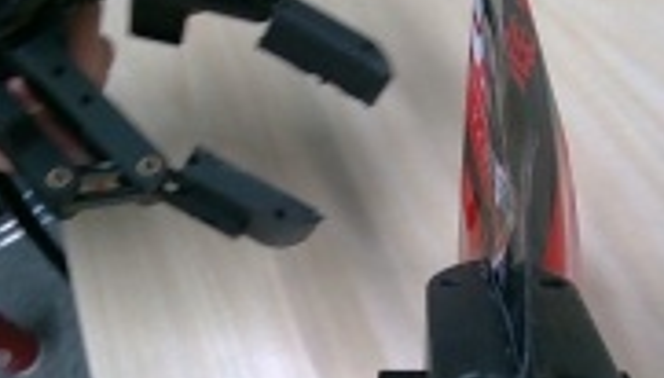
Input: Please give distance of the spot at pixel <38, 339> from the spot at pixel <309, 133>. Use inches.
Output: 37.7 inches.
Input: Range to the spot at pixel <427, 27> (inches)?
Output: 13.0 inches.
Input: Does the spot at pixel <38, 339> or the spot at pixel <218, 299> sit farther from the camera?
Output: The spot at pixel <38, 339>.
